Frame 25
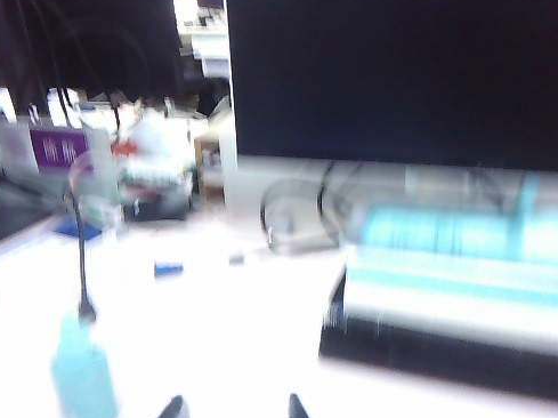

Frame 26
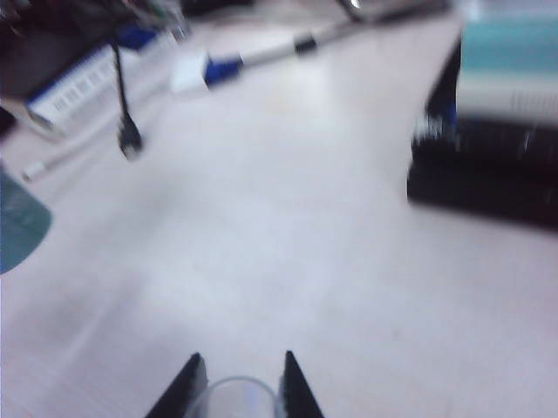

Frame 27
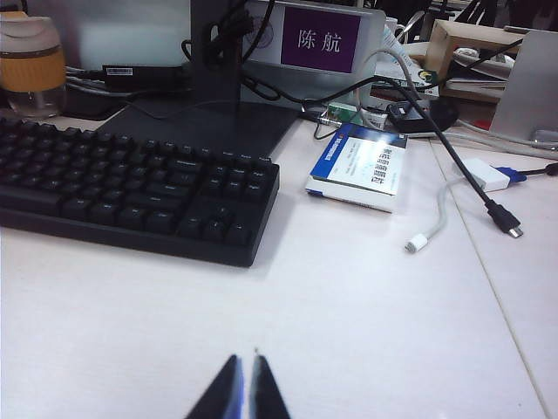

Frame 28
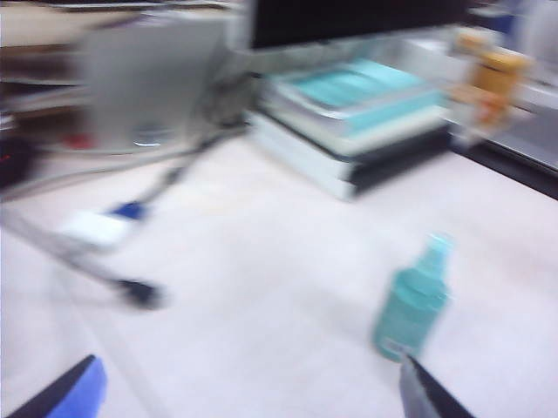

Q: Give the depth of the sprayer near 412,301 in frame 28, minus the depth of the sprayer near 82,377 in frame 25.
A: -4.8 inches
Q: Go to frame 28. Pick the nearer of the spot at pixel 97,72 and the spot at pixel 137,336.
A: the spot at pixel 137,336
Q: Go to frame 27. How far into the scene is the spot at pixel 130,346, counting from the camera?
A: 10.2 inches
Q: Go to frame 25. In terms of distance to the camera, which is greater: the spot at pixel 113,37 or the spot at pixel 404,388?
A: the spot at pixel 113,37
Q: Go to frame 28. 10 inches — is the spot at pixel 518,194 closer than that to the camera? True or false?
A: false
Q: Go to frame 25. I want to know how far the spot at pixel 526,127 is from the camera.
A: 18.7 inches
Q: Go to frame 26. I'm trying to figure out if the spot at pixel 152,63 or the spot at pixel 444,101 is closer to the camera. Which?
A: the spot at pixel 444,101
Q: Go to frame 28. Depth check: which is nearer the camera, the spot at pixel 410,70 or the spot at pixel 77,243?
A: the spot at pixel 77,243
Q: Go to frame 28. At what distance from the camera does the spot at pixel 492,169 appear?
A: 25.8 inches
